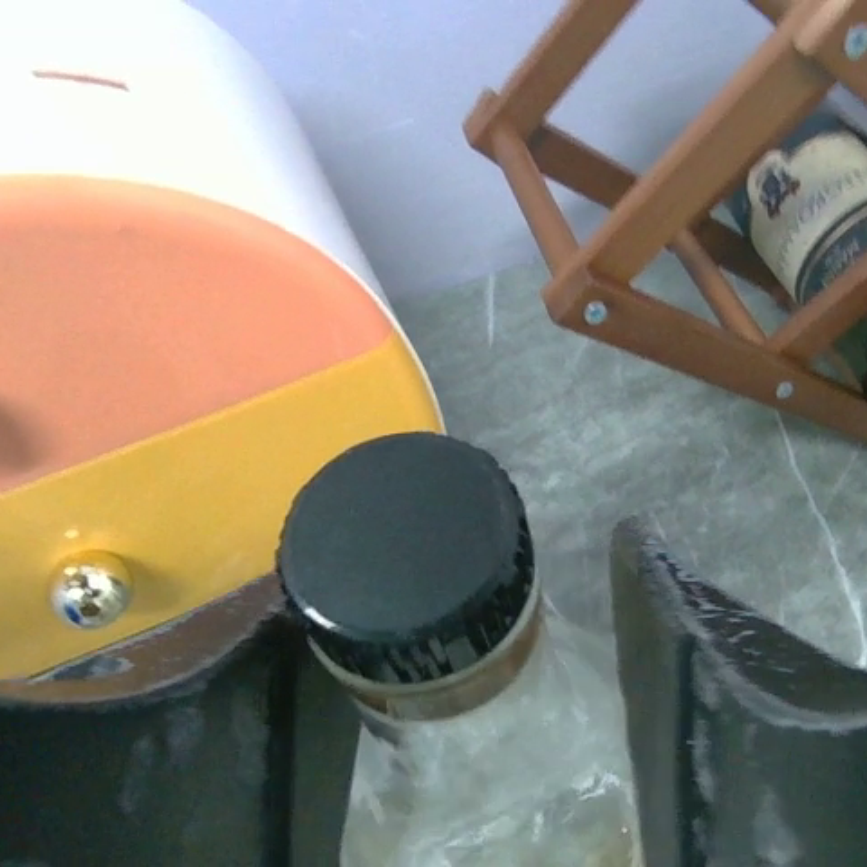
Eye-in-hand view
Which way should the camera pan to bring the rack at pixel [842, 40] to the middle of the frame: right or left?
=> right
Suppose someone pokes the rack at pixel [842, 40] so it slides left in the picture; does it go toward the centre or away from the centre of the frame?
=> toward the centre
